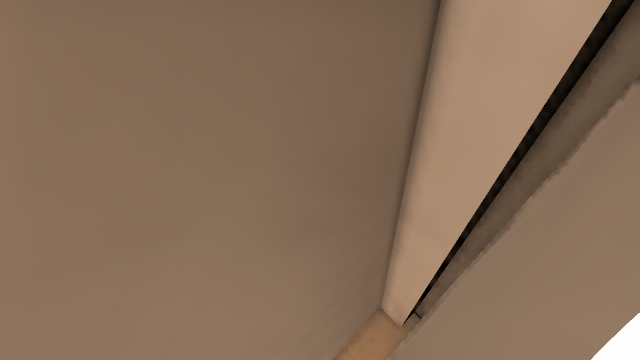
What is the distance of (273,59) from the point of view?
0.725 ft

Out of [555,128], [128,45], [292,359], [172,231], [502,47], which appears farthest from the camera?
[292,359]

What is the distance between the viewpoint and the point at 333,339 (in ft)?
3.939

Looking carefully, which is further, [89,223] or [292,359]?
[292,359]

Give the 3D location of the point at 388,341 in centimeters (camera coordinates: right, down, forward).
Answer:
(39.8, 93.8, 158.6)

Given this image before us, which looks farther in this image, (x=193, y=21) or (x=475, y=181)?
(x=475, y=181)

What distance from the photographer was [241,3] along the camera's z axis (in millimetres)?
181

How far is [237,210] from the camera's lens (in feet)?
0.974

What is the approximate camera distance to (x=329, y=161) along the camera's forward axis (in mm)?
362

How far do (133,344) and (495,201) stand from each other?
2.341 feet

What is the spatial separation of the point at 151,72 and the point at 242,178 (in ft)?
0.413

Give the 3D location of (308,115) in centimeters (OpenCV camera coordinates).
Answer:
(-1.2, -6.7, 28.5)

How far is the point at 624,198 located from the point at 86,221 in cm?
26.2

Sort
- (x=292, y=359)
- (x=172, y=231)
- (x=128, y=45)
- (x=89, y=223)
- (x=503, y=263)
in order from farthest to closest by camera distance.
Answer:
(x=292, y=359) > (x=172, y=231) > (x=89, y=223) > (x=128, y=45) > (x=503, y=263)

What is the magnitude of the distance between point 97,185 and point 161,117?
0.064m

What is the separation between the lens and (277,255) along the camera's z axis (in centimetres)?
41.6

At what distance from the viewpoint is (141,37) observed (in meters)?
0.157

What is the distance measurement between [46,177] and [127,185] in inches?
1.70

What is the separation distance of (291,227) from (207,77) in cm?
24.9

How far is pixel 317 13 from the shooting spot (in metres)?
0.223

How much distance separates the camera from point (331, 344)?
1.243m

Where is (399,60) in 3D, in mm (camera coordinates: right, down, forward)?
(98, -147, 336)
